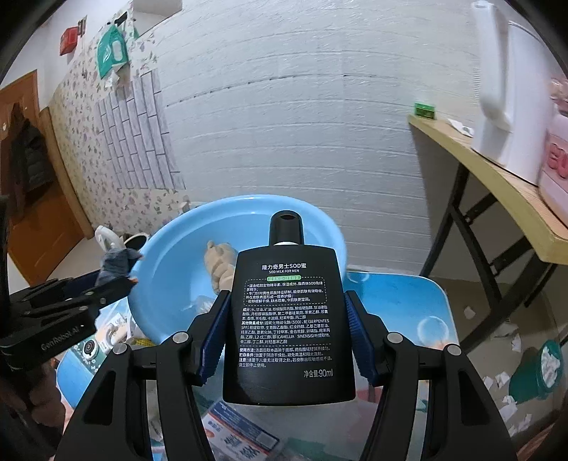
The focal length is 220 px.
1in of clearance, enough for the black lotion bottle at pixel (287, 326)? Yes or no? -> no
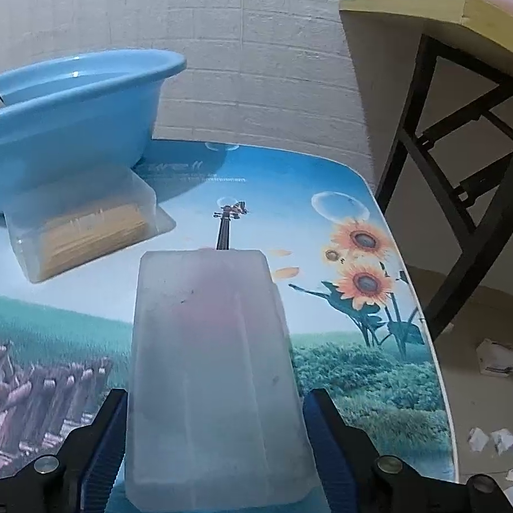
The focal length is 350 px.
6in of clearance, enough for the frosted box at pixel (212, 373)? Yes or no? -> yes
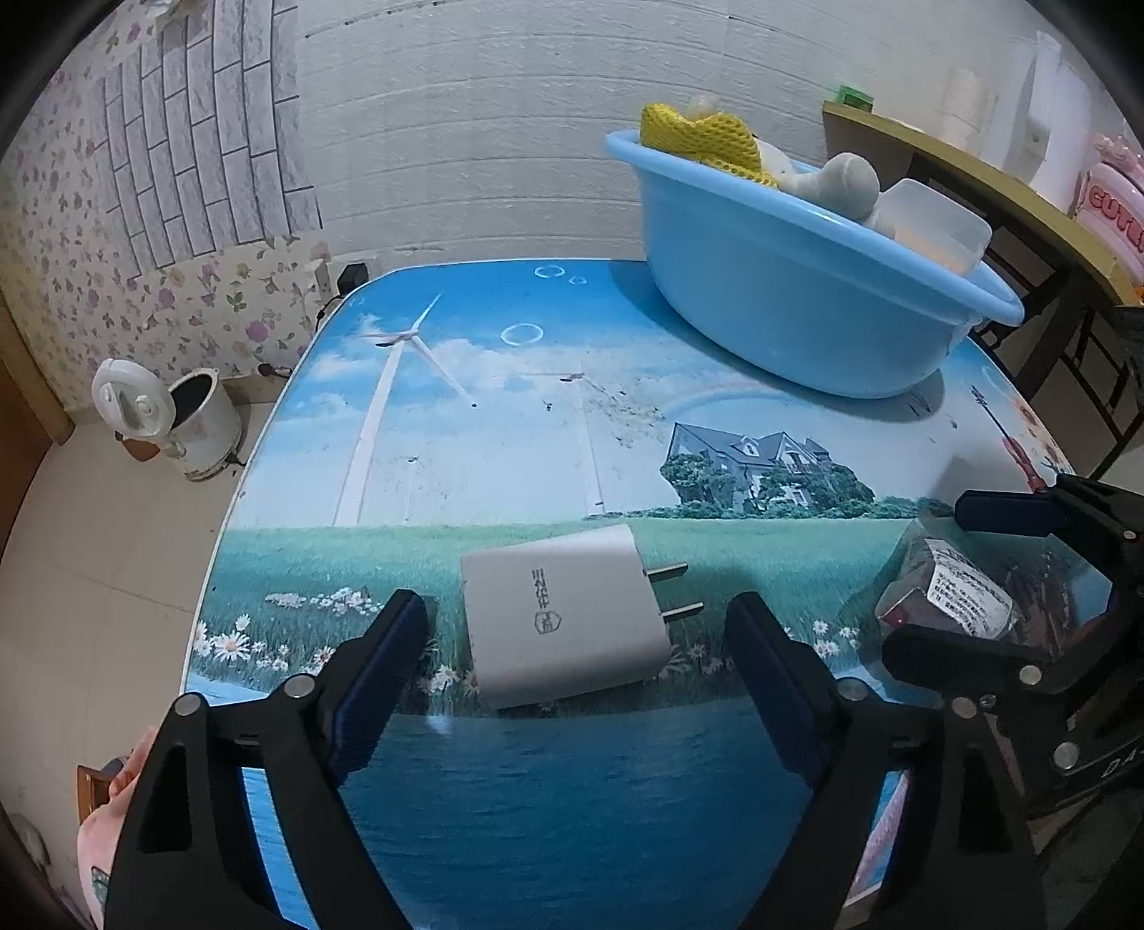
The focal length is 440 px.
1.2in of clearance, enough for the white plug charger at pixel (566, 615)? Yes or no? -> no
